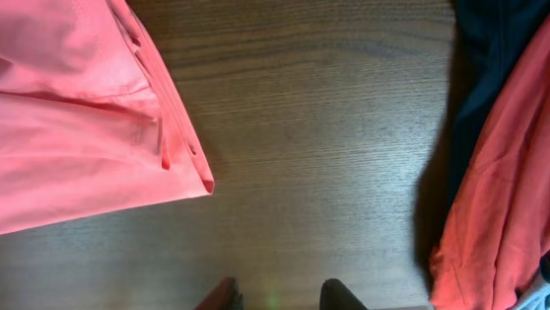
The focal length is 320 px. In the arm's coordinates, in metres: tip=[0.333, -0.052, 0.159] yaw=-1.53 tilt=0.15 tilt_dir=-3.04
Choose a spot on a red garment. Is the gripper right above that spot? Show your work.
Red garment: pixel (525, 193)
Going straight down, the gripper lands at: (278, 98)
Gap right in the picture ≈ 0.178 m
Gap up in the picture ≈ -0.054 m
Picture right, in the arm's axes = (cos(yaw), sin(yaw)) = (cos(-1.53), sin(-1.53)) = (0.041, -0.999)
Picture up, in the arm's axes = (-sin(yaw), cos(yaw)) = (0.999, 0.041)
Move = gap right × picture right + gap up × picture up = 0.178 × (0.041, -0.999) + (-0.054) × (0.999, 0.041) = (-0.047, -0.180) m
New position = tip + move = (0.333, -0.052) + (-0.047, -0.180) = (0.286, -0.232) m
Distance to move = √((-0.047)² + (-0.180)²) = 0.186 m
Lined up (within 0.02 m)? 0.186 ≥ 0.02, so no
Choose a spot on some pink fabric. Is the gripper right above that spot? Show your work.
Pink fabric: pixel (83, 147)
Going straight down, the gripper lands at: (278, 98)
Gap right in the picture ≈ -0.160 m
Gap up in the picture ≈ -0.042 m
Picture right, in the arm's axes = (cos(yaw), sin(yaw)) = (cos(-1.53), sin(-1.53)) = (0.041, -0.999)
Picture up, in the arm's axes = (-sin(yaw), cos(yaw)) = (0.999, 0.041)
Move = gap right × picture right + gap up × picture up = -0.160 × (0.041, -0.999) + (-0.042) × (0.999, 0.041) = (-0.049, 0.158) m
New position = tip + move = (0.333, -0.052) + (-0.049, 0.158) = (0.284, 0.106) m
Distance to move = √((-0.049)² + 0.158²) = 0.165 m
Lined up (within 0.02 m)? 0.165 ≥ 0.02, so no
